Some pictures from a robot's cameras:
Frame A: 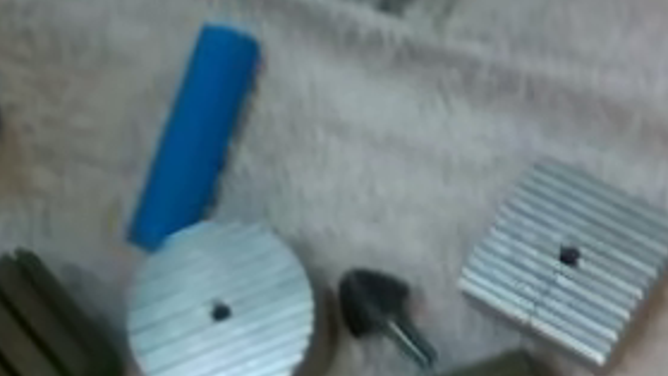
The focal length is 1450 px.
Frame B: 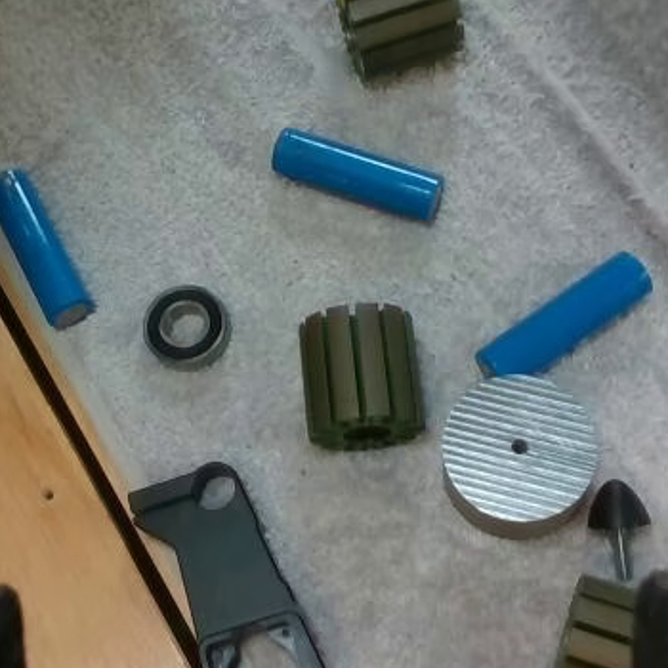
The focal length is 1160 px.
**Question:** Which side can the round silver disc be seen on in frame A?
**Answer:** left

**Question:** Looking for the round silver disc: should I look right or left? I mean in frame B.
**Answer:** right

